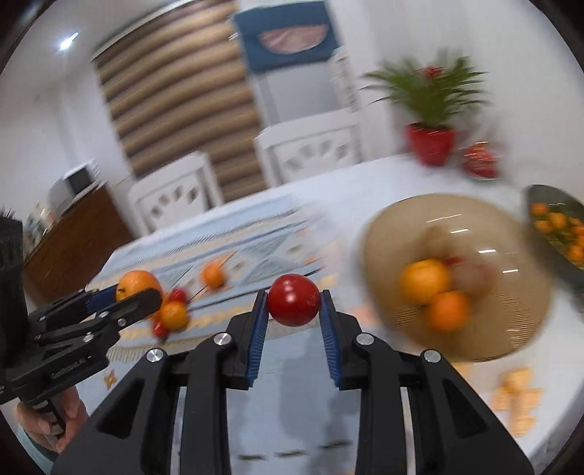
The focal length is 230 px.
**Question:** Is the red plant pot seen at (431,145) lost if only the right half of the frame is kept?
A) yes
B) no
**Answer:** B

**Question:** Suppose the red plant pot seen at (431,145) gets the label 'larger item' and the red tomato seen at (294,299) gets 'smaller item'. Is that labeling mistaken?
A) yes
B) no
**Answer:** B

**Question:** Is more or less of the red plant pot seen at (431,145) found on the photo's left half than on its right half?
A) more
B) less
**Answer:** B

